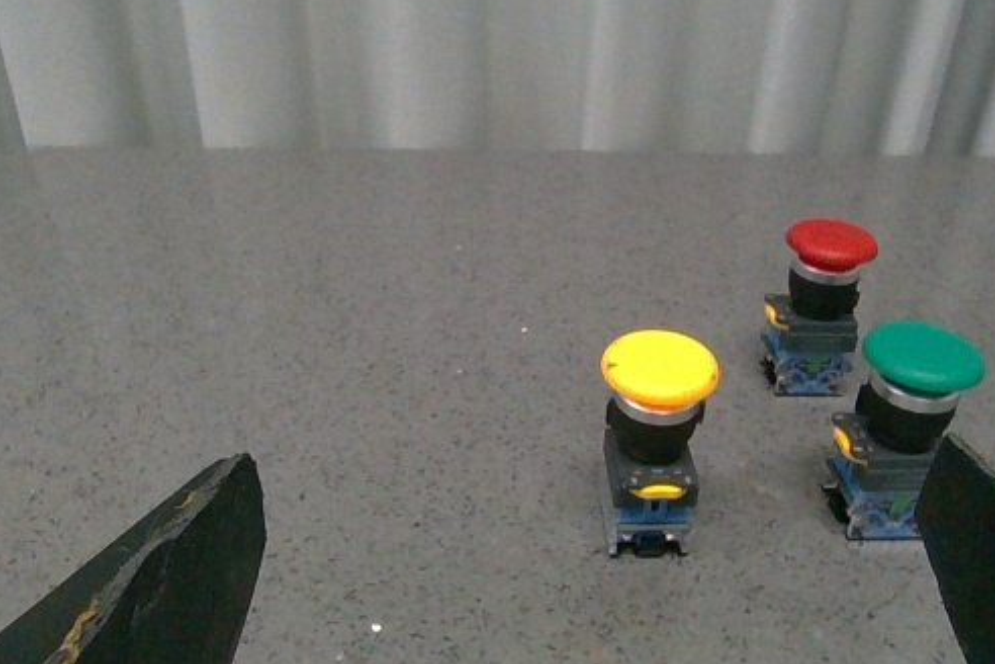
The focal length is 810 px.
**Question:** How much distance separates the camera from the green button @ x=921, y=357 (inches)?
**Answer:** 10.6

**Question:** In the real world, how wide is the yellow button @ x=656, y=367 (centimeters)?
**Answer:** 3.8

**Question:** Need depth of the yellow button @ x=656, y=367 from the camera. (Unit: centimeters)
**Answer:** 26.4

